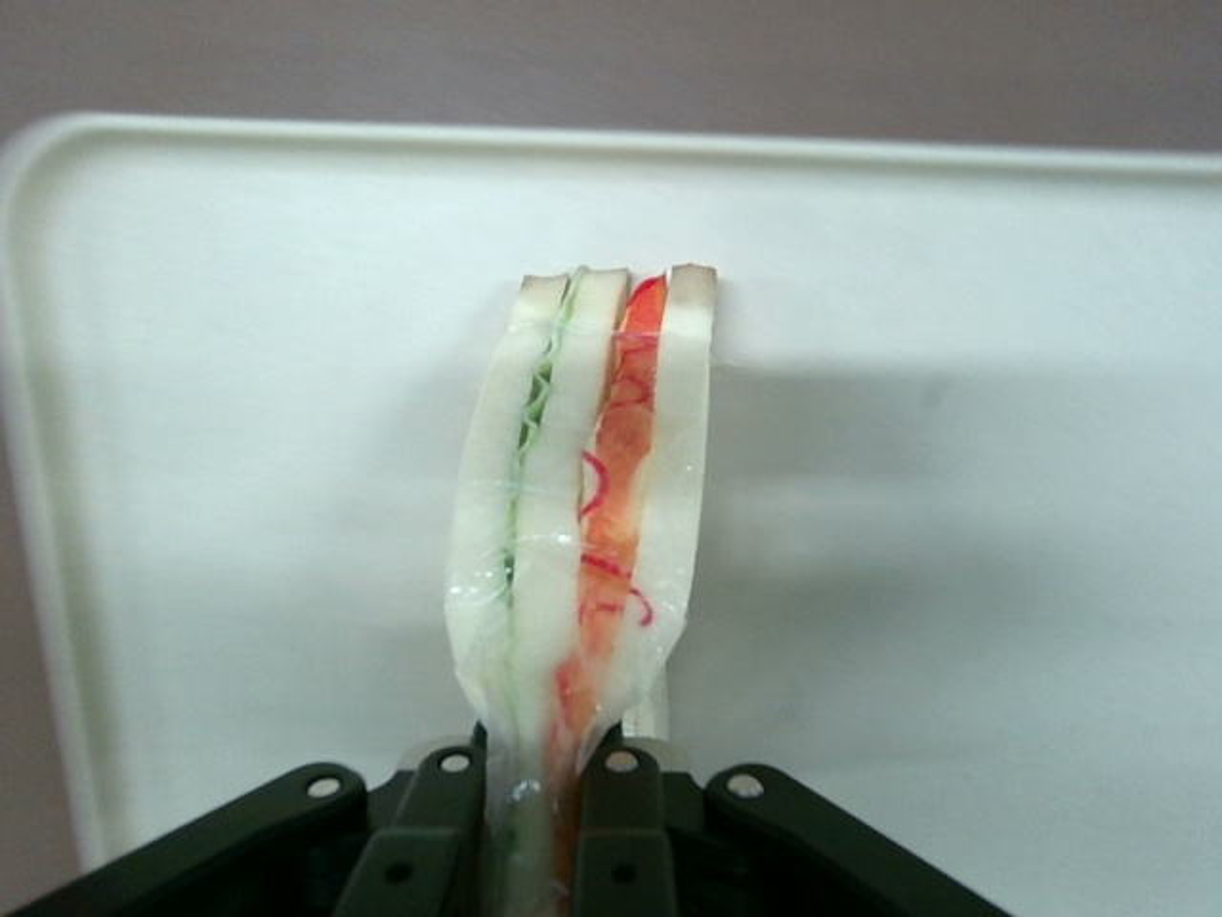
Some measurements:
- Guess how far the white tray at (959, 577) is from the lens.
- 21 cm.
